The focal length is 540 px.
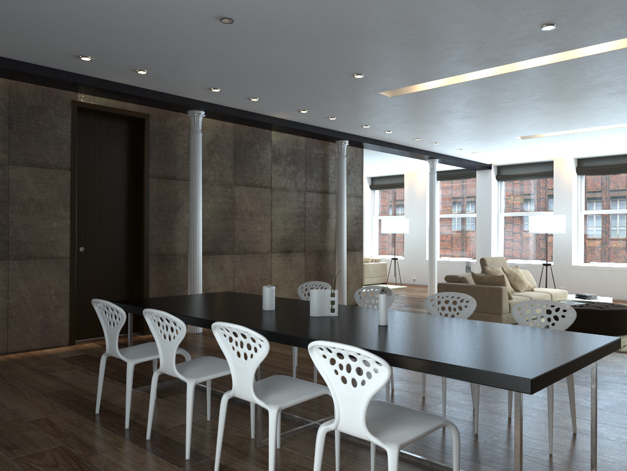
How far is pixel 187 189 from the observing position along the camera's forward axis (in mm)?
7325

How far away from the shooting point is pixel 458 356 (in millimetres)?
2419

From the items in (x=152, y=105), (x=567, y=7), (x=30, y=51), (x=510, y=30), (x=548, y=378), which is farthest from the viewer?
(x=152, y=105)

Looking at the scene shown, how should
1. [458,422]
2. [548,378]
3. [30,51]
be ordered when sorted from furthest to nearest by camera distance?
[30,51]
[458,422]
[548,378]

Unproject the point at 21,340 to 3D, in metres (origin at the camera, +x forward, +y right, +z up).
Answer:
(5.83, -3.14, -1.13)

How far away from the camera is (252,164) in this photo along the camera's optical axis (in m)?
8.15

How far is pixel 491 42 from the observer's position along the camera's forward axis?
4843 mm

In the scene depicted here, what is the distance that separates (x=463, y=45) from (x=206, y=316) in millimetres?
3344

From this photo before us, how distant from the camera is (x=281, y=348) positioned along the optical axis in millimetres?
6148

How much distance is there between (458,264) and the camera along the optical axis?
13558mm

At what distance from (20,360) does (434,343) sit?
457 cm

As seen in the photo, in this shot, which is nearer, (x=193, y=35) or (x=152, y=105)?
(x=193, y=35)

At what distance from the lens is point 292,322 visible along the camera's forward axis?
10.9ft

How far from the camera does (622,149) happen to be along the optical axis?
34.8 ft

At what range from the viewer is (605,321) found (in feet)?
22.5

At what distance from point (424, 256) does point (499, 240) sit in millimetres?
1997

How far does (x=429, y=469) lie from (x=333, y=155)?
7.06 metres

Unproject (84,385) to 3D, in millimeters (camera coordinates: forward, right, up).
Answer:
(4569, -1929, -1260)

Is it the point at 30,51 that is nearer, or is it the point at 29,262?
the point at 30,51

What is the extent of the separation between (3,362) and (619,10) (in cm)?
631

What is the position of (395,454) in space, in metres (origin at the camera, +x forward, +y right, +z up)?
(2.13, 0.32, -0.86)

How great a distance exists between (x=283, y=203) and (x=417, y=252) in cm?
670

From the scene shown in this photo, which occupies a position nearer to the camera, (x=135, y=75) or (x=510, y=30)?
(x=510, y=30)
